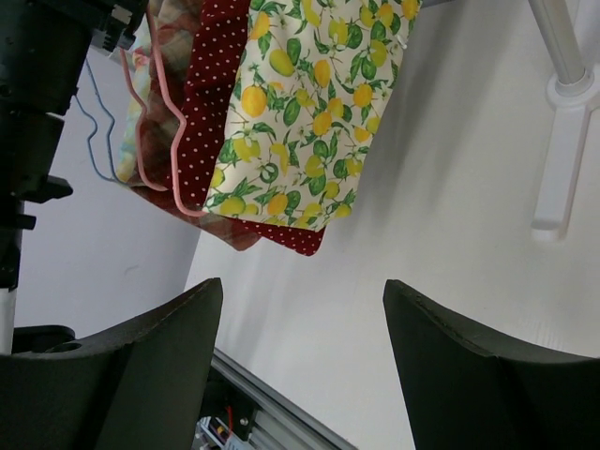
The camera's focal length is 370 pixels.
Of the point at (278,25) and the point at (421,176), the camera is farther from the point at (421,176).
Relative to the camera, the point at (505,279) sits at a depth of four hundred thirty-three millimetres.
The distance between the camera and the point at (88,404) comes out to sixty-three millimetres.
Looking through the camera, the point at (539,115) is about four hundred thirty-two millimetres away.
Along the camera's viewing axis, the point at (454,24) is five hundred eighteen millimetres out.
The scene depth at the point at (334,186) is three hundred eighty-seven millimetres.
